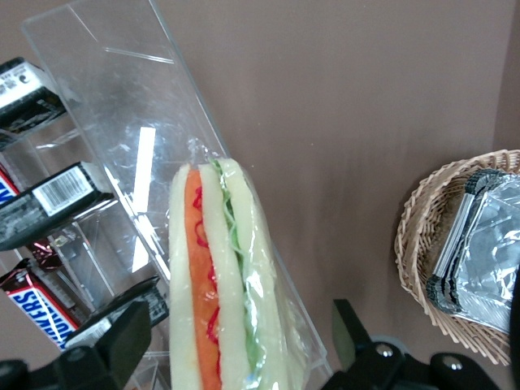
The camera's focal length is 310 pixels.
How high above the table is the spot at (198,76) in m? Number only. 0.000
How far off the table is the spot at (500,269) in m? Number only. 0.052
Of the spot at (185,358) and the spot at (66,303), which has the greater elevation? spot at (185,358)
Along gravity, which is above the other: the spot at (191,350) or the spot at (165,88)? spot at (191,350)
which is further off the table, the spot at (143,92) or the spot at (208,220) spot at (208,220)
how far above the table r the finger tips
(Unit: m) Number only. 0.211
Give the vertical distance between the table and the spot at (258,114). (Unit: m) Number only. 0.000
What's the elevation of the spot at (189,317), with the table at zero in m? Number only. 0.217
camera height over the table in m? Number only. 0.361
